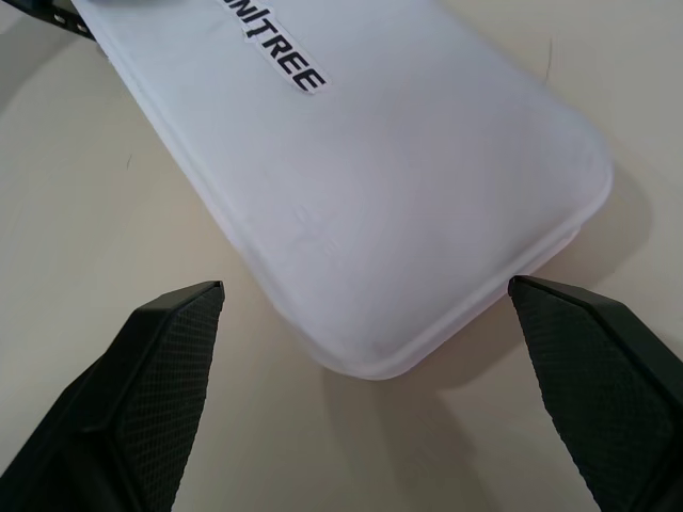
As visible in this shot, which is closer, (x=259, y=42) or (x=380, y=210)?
(x=380, y=210)

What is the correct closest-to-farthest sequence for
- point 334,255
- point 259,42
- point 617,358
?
point 617,358
point 334,255
point 259,42

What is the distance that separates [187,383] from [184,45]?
0.129m

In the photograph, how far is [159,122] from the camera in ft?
0.450

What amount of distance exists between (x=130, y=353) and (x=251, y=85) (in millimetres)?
102

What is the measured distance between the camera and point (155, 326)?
69 millimetres

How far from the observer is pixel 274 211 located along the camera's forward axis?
0.113m

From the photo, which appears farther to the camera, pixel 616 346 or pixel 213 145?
pixel 213 145

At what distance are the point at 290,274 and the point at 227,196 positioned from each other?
0.032 m

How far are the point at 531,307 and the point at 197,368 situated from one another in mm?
71

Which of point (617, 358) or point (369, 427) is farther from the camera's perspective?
point (369, 427)

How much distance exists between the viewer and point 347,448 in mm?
110

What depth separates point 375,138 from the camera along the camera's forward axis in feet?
0.384

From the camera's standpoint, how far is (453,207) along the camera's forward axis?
0.338 feet

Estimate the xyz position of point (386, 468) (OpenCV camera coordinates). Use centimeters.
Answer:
(1.3, 5.4, 10.6)

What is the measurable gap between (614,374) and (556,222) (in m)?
0.044

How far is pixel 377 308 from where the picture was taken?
0.318ft

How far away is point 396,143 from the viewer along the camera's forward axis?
115mm

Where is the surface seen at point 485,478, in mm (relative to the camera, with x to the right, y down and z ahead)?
(35, 52, 97)

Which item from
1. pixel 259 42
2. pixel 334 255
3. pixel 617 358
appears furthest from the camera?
pixel 259 42

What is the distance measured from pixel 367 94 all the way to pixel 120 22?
4.39 inches

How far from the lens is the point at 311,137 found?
12.2cm

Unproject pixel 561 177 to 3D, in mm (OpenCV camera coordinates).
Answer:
(56, -19, 103)
